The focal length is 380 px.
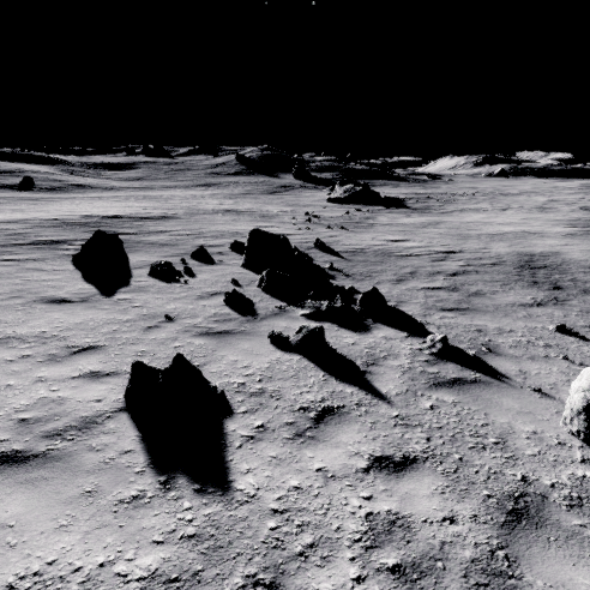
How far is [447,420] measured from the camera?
4.91 meters

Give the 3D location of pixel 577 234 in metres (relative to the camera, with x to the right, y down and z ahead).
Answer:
(15.48, -3.29, 22.31)

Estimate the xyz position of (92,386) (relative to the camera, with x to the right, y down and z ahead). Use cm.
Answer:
(-276, 125, 503)

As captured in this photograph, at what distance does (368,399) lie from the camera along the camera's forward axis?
5.24 metres

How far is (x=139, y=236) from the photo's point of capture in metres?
18.5

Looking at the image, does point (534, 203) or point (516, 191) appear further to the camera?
point (516, 191)

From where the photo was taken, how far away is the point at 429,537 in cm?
315

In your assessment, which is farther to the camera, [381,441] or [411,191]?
[411,191]

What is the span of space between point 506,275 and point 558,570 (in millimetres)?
11912

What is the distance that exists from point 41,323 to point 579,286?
14578mm

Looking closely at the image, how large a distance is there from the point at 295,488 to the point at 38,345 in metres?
5.15

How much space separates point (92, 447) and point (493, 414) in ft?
15.9

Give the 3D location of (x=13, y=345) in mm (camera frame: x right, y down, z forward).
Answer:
(-4714, 858, 6110)

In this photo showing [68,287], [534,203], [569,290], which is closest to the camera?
[68,287]

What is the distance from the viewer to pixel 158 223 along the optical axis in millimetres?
22959

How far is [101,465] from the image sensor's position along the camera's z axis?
3.55 meters

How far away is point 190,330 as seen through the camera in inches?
287

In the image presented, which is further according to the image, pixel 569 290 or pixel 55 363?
pixel 569 290

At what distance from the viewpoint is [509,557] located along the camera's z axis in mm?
3053

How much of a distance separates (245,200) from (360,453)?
132 ft

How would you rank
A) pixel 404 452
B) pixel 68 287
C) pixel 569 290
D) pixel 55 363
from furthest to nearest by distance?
pixel 569 290 → pixel 68 287 → pixel 55 363 → pixel 404 452

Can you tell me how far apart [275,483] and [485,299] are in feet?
29.4

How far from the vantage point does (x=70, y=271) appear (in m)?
11.4
